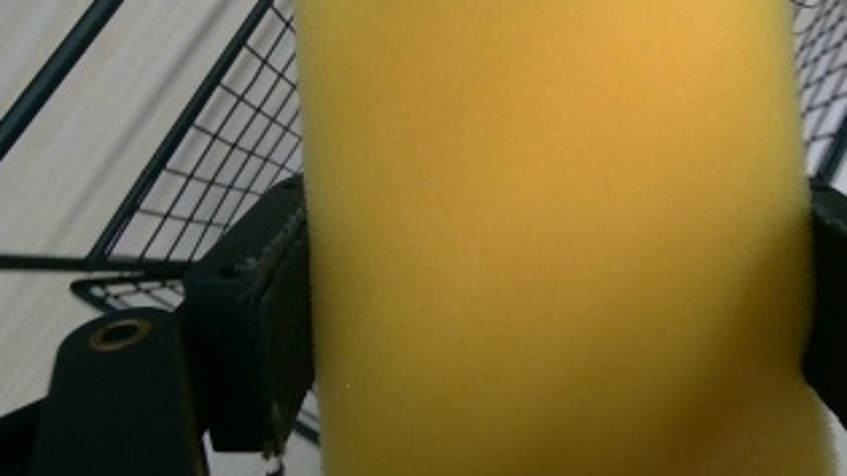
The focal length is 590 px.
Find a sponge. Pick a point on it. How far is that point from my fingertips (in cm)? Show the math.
Where the fingertips would meet: pixel (544, 203), depth ≈ 11.4 cm
Sponge: pixel (549, 205), depth ≈ 7.8 cm
Forward = object depth - fingertip depth = 7.8 - 11.4 = -3.6 cm
Right of the fingertips ≈ -0.2 cm
Down from the fingertips ≈ -0.2 cm
Straight-line distance = sqrt(forward^2 + right^2 + down^2) = sqrt((-3.6)^2 + (-0.2)^2 + (-0.2)^2) = 3.6 cm
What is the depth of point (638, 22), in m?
0.079
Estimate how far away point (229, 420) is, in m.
0.069
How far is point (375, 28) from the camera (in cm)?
7.8
